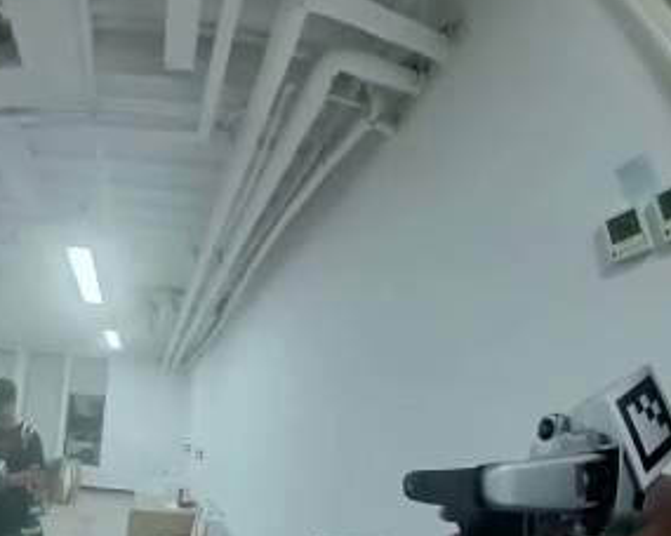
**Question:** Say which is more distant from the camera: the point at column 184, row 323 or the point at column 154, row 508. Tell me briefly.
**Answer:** The point at column 184, row 323.

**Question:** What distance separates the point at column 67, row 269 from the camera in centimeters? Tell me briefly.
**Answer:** It's roughly 243 cm from the lens.

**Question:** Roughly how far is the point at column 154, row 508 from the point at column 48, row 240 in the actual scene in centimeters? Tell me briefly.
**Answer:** Around 243 cm.

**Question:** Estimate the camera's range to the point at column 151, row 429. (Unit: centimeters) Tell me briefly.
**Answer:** Roughly 420 cm from the viewpoint.

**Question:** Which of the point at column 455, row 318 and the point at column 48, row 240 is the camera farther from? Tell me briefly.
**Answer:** Looks like the point at column 48, row 240.

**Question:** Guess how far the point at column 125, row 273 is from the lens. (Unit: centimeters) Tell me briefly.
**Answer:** Somewhere near 300 cm.

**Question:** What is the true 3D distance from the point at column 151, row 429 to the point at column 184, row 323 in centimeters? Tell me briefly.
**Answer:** Somewhere around 206 cm.

